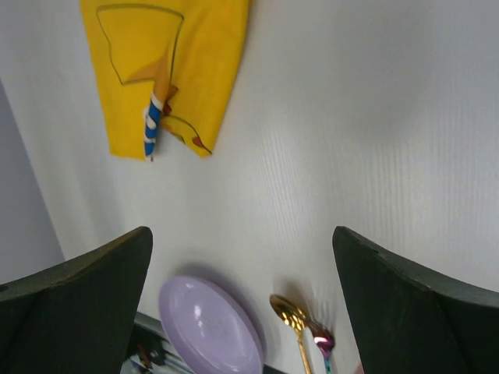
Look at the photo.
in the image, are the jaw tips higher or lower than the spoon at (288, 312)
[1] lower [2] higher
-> 2
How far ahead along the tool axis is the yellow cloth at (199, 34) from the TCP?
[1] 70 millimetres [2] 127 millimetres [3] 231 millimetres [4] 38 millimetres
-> 3
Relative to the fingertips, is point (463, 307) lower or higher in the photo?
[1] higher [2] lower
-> 2
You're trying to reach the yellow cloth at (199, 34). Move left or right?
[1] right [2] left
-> 2
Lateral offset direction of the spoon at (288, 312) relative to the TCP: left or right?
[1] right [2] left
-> 1
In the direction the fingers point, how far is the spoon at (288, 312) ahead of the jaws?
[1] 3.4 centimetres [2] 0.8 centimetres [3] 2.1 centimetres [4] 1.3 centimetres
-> 1
